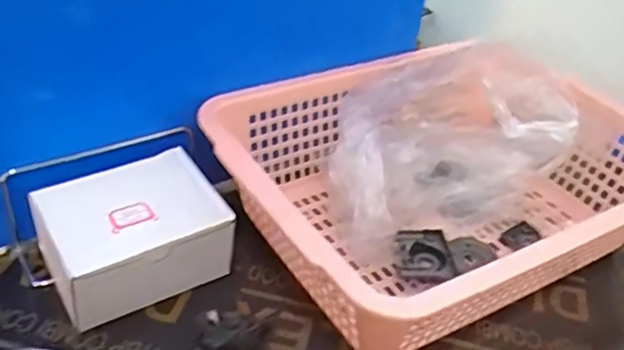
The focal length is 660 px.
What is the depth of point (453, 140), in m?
0.49
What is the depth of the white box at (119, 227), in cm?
48.2
